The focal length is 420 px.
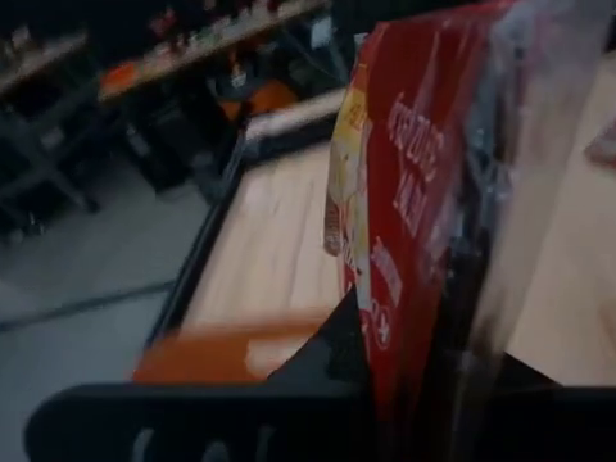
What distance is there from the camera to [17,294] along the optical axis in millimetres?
2843

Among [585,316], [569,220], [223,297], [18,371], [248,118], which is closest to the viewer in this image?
[585,316]

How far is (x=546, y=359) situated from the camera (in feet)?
0.839

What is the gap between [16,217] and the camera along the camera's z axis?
345.8 cm

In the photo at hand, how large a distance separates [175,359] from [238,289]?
7.83 inches

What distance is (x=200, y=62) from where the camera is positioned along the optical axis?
9.227ft

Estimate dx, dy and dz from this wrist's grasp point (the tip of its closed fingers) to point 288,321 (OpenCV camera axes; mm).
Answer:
(-32, 29, 122)

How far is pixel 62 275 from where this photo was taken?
279.2cm

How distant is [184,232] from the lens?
2.546 m

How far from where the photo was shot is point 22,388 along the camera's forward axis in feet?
6.747

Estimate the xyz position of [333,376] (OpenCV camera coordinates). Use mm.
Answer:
(4, 21, 61)

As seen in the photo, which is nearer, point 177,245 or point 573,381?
point 573,381

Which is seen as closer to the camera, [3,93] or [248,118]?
[248,118]

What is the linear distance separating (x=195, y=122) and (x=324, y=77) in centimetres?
88.1

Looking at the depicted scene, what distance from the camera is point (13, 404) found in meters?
1.990

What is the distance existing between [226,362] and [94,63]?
12.832 feet

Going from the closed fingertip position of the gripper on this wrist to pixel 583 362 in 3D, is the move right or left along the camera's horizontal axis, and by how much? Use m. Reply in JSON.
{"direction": "right", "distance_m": 0.152}

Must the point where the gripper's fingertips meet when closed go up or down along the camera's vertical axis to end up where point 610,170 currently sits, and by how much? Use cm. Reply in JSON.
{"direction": "up", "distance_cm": 7.7}

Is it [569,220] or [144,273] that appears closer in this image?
[569,220]

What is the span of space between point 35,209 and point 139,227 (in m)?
1.287

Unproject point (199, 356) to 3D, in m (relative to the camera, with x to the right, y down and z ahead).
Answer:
(-0.065, 0.076, 0.259)

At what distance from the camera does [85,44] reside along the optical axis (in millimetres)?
3426

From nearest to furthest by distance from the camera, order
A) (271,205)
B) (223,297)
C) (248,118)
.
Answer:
1. (223,297)
2. (271,205)
3. (248,118)

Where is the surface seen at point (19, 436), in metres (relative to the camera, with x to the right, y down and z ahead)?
(-1.167, 0.841, 1.805)

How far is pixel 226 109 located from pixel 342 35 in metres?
1.049

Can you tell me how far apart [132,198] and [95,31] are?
53.09 inches

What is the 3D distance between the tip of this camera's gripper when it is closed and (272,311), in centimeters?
30.9
